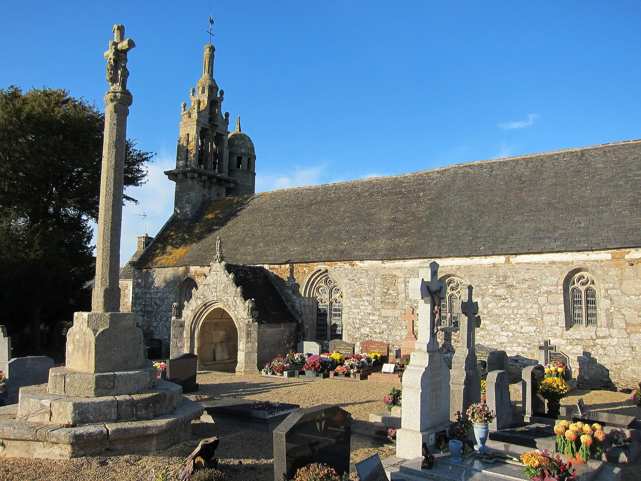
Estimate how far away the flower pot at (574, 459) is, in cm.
679.3
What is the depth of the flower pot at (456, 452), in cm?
674.6
